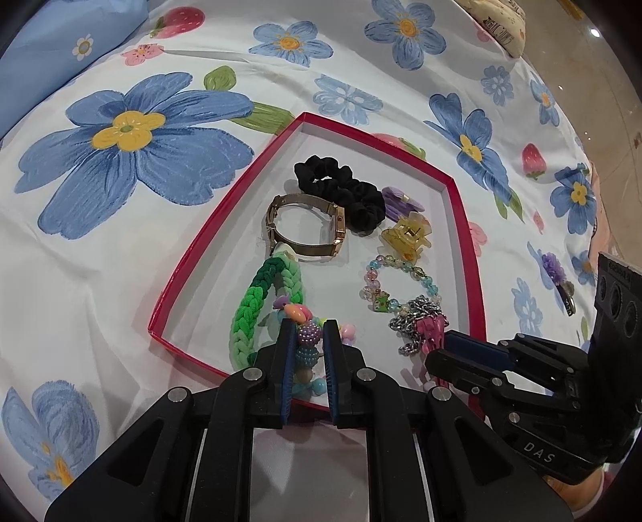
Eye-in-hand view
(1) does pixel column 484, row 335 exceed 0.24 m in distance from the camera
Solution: no
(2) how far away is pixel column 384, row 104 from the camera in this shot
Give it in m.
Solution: 0.328 m, roughly.
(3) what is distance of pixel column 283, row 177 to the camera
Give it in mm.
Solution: Estimated at 211 mm.
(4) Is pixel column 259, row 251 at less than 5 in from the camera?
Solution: no
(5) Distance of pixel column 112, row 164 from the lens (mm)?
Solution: Depth: 155 mm.
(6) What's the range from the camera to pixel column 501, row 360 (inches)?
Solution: I'd estimate 4.6 in.
